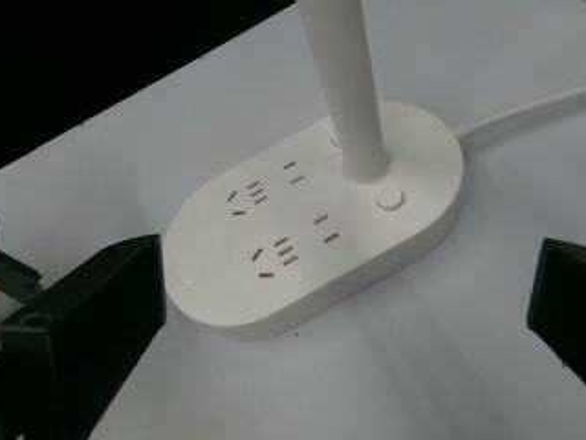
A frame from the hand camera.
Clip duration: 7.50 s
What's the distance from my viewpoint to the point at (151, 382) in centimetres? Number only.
22.9

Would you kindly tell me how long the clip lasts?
7.50 s

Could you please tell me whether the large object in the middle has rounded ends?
Yes, it does.

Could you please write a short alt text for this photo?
A white power strip with an upright post sits on a pale surface between two dark gripper fingers.

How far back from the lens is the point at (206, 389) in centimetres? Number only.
21.7

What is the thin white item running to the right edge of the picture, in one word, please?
Cable

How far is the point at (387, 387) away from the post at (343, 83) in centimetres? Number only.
14.1

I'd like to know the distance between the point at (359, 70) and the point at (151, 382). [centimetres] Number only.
19.9

